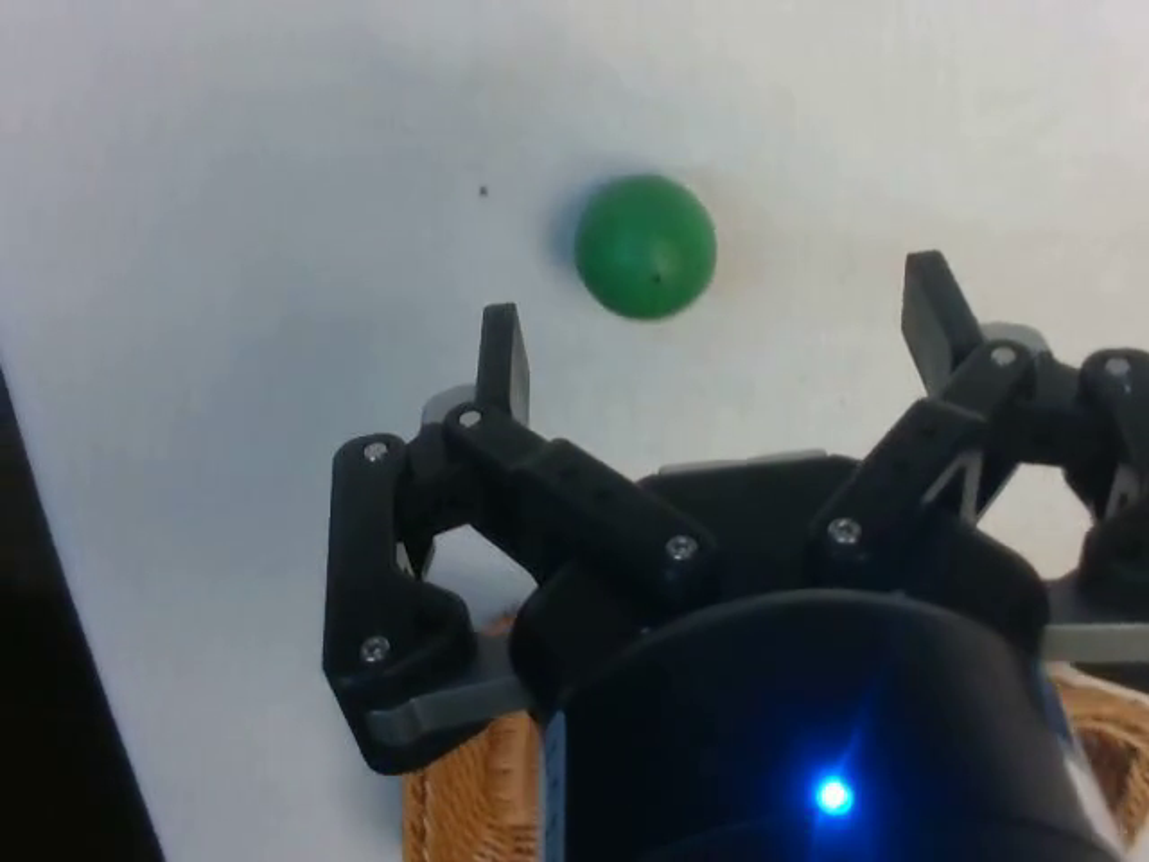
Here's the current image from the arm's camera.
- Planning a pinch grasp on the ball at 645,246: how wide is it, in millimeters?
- Measured across, the ball at 645,246 comes to 43 mm.
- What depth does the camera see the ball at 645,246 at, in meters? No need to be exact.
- The ball at 645,246 is at a depth of 0.32 m.
